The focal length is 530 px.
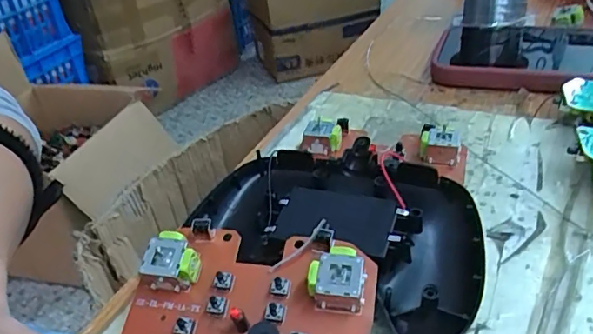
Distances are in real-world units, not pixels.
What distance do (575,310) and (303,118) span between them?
19.6 cm

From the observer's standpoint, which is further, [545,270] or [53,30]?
[53,30]

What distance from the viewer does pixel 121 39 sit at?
5.703 ft

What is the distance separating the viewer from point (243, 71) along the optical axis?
230.3 cm

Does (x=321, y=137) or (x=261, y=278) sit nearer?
(x=261, y=278)

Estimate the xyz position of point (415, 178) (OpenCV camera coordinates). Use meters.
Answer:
(0.055, 0.006, 0.250)

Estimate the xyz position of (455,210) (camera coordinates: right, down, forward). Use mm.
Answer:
(69, 19, 232)

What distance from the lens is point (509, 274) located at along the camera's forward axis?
0.716ft

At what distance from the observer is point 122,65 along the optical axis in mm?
1750

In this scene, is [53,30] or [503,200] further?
[53,30]

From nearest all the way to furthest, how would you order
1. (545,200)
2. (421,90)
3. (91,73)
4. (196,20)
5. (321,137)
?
(545,200) < (321,137) < (421,90) < (91,73) < (196,20)

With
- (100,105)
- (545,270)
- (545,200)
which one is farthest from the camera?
(100,105)

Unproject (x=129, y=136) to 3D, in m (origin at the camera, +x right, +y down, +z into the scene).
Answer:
(-0.438, -0.080, 1.387)

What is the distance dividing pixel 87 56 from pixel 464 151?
165.7cm

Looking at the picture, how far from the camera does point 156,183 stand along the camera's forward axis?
794 mm

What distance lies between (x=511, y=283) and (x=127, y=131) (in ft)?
4.226

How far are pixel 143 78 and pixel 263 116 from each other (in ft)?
3.542

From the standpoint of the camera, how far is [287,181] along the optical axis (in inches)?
10.51

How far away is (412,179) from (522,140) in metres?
0.090

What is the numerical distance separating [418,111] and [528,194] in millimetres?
97

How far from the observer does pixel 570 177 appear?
0.265 meters

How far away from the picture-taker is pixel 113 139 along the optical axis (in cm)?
140.3

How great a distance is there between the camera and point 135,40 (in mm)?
1746
